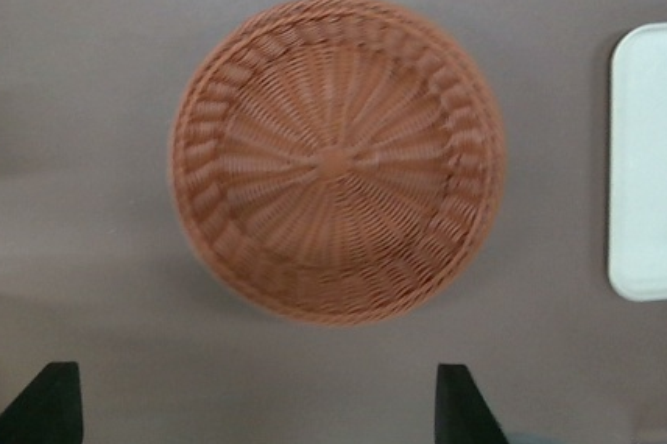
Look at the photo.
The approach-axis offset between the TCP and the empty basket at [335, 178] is 16 inches.
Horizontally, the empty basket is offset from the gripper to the right.
